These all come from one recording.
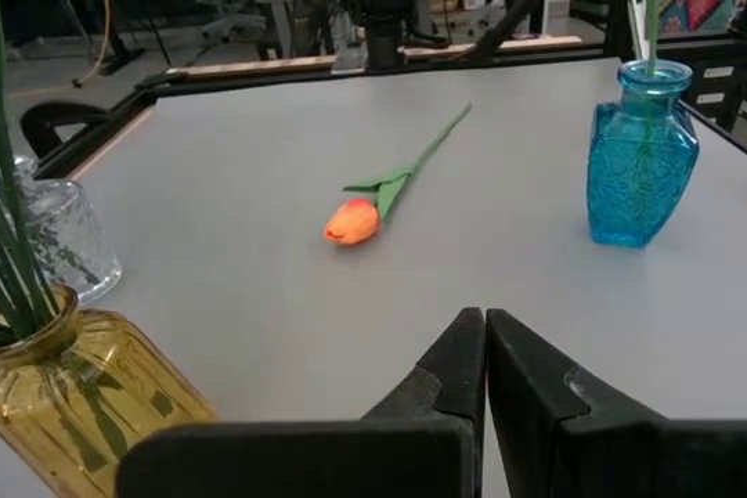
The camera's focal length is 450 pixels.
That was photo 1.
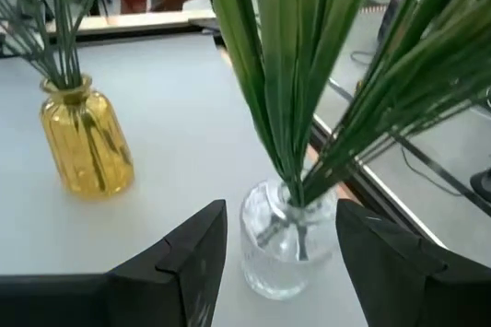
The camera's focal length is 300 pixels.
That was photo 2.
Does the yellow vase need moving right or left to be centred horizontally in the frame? right
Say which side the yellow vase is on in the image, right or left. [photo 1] left
